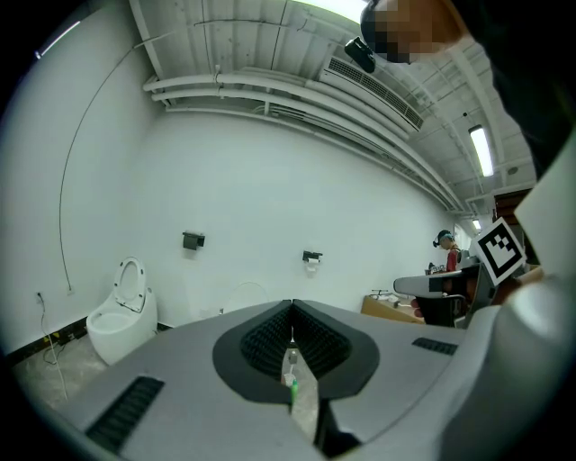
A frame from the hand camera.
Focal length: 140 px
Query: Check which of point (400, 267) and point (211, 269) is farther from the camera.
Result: Point (400, 267) is deeper.
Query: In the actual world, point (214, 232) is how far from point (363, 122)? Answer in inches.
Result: Looks like 73.4 inches.
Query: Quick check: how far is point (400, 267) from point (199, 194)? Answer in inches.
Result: It's about 104.0 inches.
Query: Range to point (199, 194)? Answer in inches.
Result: 44.3 inches.
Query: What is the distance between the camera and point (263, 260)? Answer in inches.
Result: 48.5 inches.
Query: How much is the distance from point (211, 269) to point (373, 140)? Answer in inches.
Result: 88.6 inches
